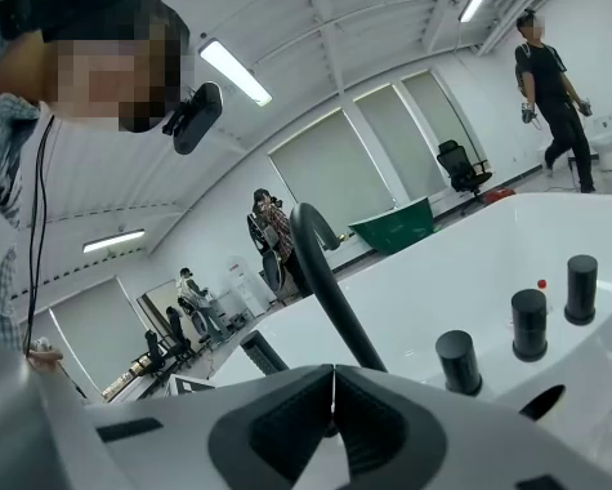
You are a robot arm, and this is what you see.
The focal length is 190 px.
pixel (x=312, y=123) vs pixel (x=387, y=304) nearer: pixel (x=387, y=304)
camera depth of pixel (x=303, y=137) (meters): 3.34
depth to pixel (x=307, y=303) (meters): 0.91
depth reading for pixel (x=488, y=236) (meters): 0.62
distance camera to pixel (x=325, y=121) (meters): 3.19
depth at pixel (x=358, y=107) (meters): 2.96
